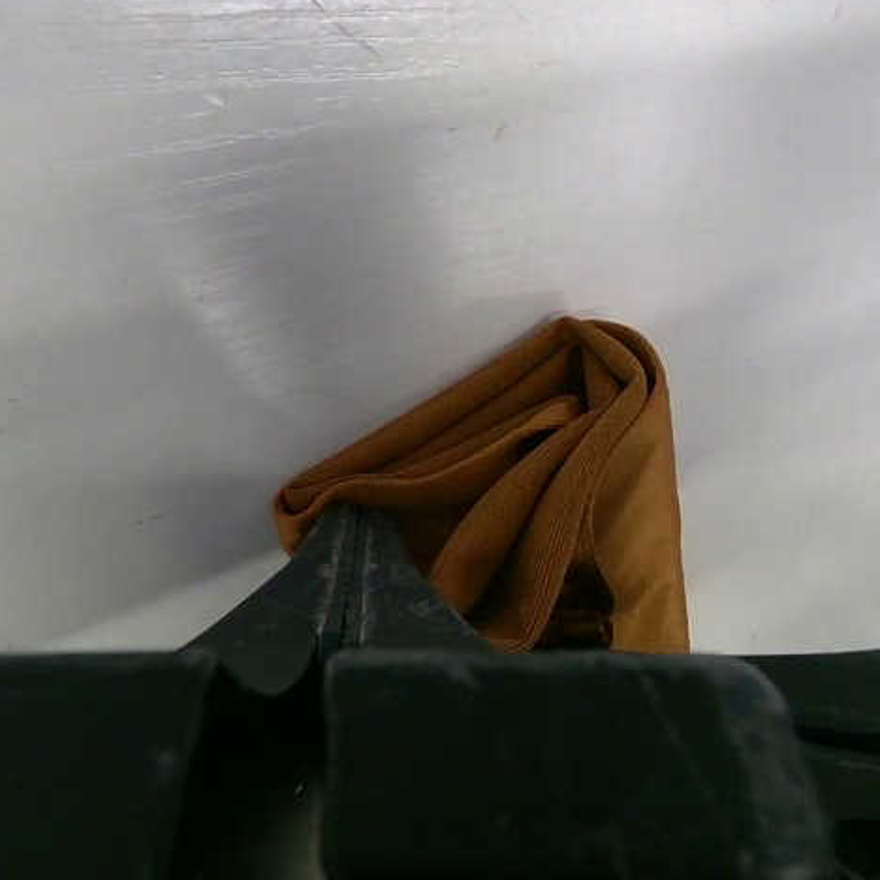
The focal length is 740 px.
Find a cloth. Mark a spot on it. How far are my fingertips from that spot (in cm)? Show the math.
Where the fingertips would meet: at (359, 519), depth: about 14.9 cm
Cloth: at (527, 484), depth: about 13.8 cm
Ahead = object depth - fingertip depth = 13.8 - 14.9 = -1.1 cm
Right of the fingertips: about 3.2 cm
Down from the fingertips: about -0.8 cm
Distance = sqrt(ahead^2 + right^2 + down^2) = sqrt((-1.1)^2 + 3.2^2 + (-0.8)^2) = 3.5 cm
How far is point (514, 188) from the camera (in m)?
0.138
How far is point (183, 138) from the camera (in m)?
0.108
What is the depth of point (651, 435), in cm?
14.2
